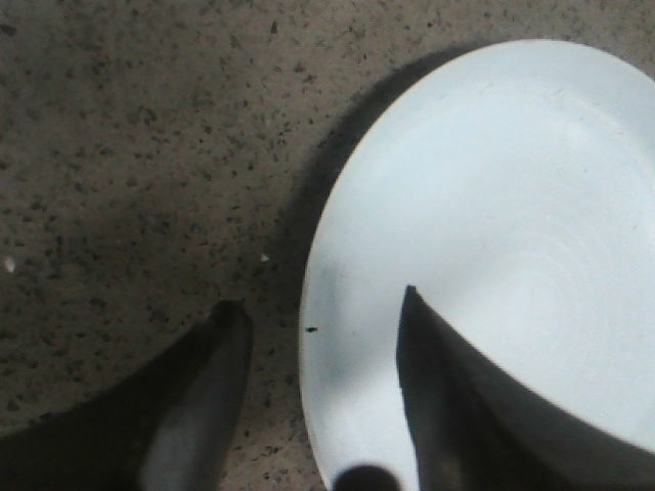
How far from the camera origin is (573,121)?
0.184 metres

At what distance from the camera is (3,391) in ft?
0.411

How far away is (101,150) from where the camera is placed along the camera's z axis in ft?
0.446

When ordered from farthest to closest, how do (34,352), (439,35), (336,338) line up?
1. (439,35)
2. (336,338)
3. (34,352)

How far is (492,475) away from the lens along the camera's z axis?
0.244 ft

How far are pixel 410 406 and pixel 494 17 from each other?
0.457 ft

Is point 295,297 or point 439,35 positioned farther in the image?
point 439,35

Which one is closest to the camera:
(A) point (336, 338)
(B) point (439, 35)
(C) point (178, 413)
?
(C) point (178, 413)

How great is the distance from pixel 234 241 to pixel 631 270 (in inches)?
6.04

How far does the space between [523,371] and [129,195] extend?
14.1 cm

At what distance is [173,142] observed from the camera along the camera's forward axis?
142 mm

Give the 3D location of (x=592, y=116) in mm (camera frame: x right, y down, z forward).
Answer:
(96, -39, 184)

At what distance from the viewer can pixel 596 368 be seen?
0.187 metres

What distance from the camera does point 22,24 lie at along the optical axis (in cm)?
13.1

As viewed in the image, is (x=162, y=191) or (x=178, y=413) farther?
(x=162, y=191)

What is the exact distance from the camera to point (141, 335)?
0.449 feet

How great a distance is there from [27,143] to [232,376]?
0.081 metres

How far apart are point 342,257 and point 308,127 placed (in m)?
0.042

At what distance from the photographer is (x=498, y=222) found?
175 millimetres

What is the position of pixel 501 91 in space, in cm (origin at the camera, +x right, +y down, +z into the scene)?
(5.8, -4.4, 17.0)

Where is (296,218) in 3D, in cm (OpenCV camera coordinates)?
(-1.0, -0.1, 15.3)

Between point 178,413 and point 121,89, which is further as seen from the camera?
point 121,89

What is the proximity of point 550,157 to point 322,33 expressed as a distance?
94 millimetres
